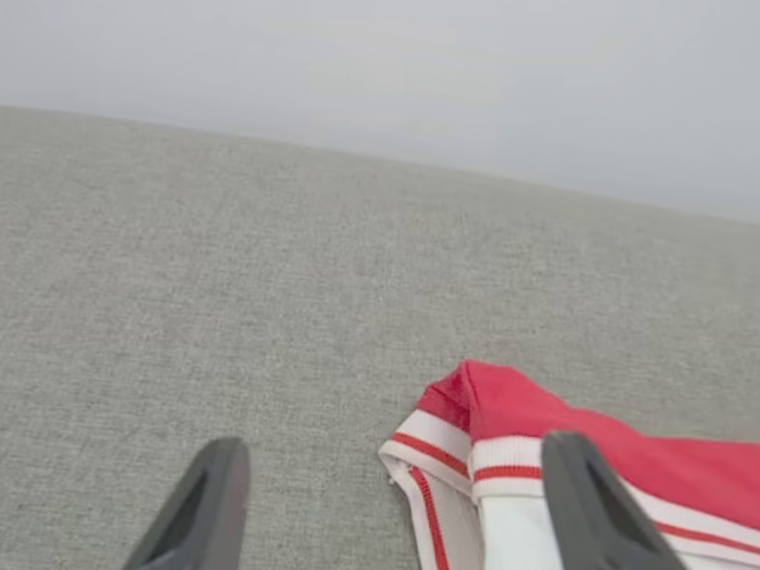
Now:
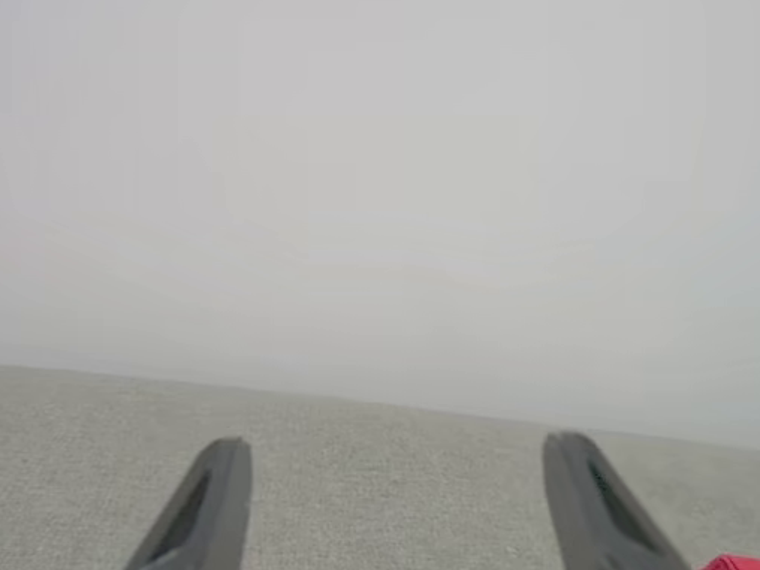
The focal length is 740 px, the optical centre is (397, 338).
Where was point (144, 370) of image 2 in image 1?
[233, 128]
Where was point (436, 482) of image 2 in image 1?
[586, 277]
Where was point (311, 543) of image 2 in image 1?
[443, 341]
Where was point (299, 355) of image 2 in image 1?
[409, 119]
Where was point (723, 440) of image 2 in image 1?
out of view
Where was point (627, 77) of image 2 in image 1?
out of view
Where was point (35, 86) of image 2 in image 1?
out of view
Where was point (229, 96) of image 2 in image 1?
out of view
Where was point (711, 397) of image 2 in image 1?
out of view
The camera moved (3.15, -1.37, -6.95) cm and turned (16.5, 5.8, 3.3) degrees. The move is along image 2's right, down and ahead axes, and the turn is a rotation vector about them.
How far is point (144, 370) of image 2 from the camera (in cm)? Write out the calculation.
In image 1: (233, 128)
Lens distortion: small
With the camera's turn undone = (233, 128) rotated by (-16.5, -5.8, -3.3) degrees = (154, 356)
Shift in y = 356 - 370 = -14 px
Pixels from centre = 356 - 338 = 18 px
Depth = (focal length * move down - pixels from centre * move ahead) / shift = (740 * (-1.37) - 18 * (-6.95)) / (-14) = (-1013.8 - (-125.1)) / (-14) = -888.7 / (-14) = 63.5 cm
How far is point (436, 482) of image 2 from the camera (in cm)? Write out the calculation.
In image 1: (586, 277)
Lens distortion: small
With the camera's turn undone = (586, 277) rotated by (-16.5, -5.8, -3.3) degrees = (512, 483)
Shift in x = 512 - 436 = 76 px
Pixels from centre = 512 - 397 = 115 px
Depth = (focal length * move right - pixels from centre * move ahead) / shift = (740 * 3.15 - 115 * (-6.95)) / 76 = (2331 - (-799.25)) / 76 = 3130.25 / 76 = 41.2 cm
